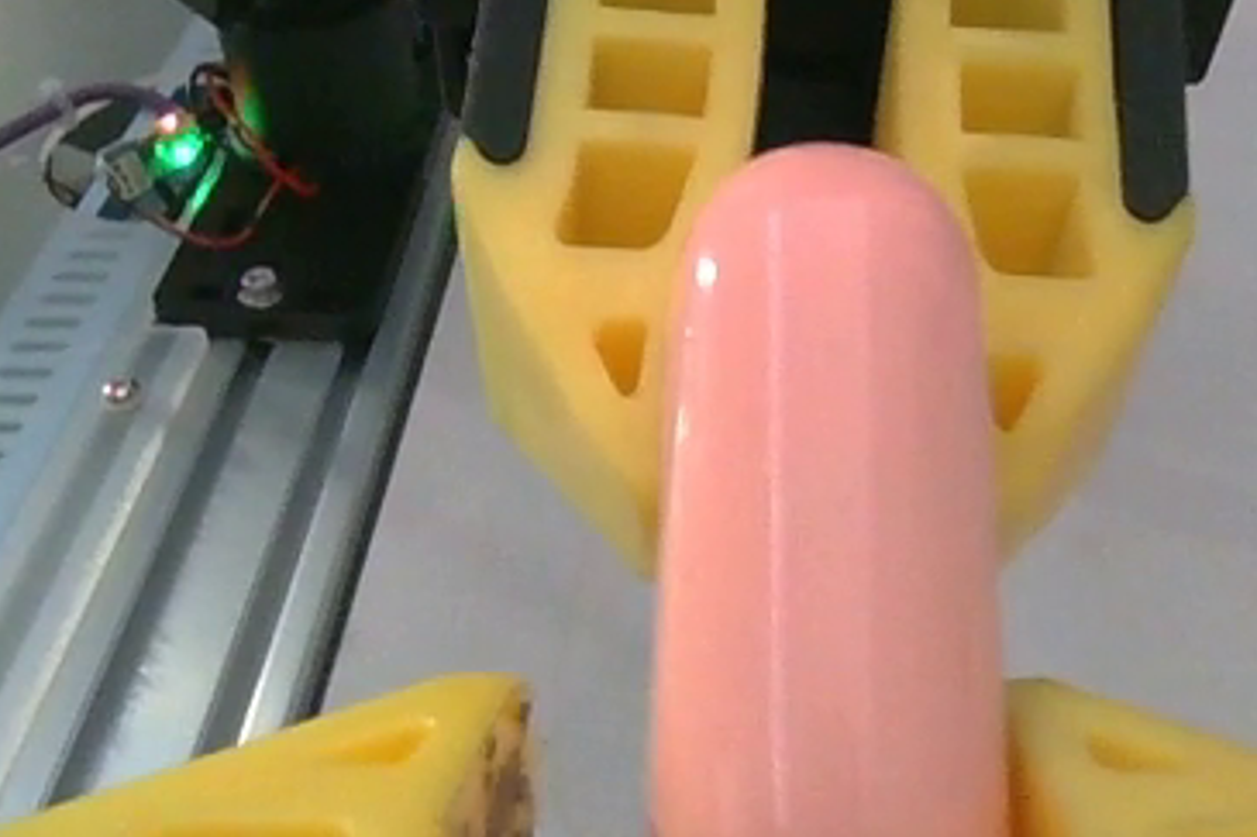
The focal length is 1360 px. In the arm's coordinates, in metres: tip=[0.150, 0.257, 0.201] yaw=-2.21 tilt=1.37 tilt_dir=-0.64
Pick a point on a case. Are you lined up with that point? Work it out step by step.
Case: at (828, 573)
Spot straight below the gripper: (753, 742)
Gap right in the picture ≈ 0.004 m
Gap up in the picture ≈ -0.003 m
Picture right, in the arm's axes = (cos(yaw), sin(yaw)) = (cos(-2.21), sin(-2.21)) = (-0.597, -0.803)
Picture up, in the arm's axes = (-sin(yaw), cos(yaw)) = (0.803, -0.597)
Move = gap right * picture right + gap up * picture up = 0.004 * (-0.597, -0.803) + (-0.003) * (0.803, -0.597) = (-0.005, -0.001) m
Target = tip + move = (0.150, 0.257) + (-0.005, -0.001) = (0.145, 0.256) m
Distance to move = sqrt((-0.005)^2 + (-0.001)^2) = 0.005 m
Lined up (within 0.02 m)? 0.005 < 0.02, so yes
